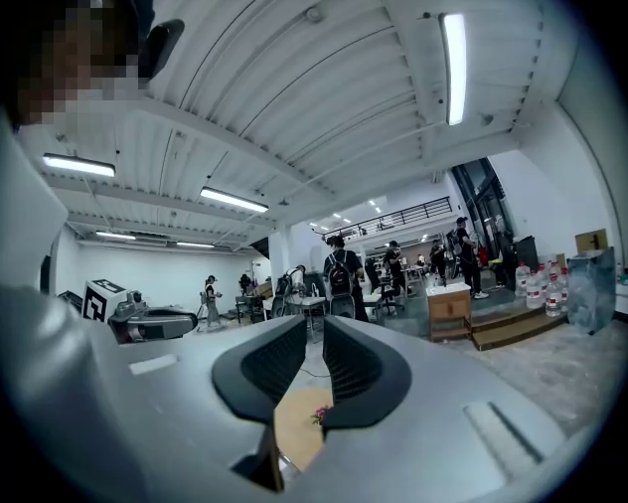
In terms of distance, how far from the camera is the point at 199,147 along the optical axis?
1.380m

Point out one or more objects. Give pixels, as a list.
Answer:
- flower (322, 415)

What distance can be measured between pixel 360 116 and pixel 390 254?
3391mm

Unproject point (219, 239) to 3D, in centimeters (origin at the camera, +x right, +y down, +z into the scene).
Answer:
(-310.7, -39.3, 445.3)

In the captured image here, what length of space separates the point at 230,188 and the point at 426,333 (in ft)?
13.768

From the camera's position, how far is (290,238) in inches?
160.56

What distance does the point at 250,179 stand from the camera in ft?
7.387

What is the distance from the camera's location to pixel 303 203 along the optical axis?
11.095 feet

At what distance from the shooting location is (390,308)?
295.8cm

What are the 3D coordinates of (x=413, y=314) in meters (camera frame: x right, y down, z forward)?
(1.813, 1.160, 2.341)

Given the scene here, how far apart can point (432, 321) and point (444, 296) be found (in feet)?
1.309

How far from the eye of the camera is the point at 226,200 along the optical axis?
213.3cm

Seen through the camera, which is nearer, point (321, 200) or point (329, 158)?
point (329, 158)

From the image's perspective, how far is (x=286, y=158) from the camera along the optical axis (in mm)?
1925

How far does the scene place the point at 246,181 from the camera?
7.480ft

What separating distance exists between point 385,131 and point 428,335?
309.9cm

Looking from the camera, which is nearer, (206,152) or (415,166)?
(206,152)

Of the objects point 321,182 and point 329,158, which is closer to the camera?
point 329,158
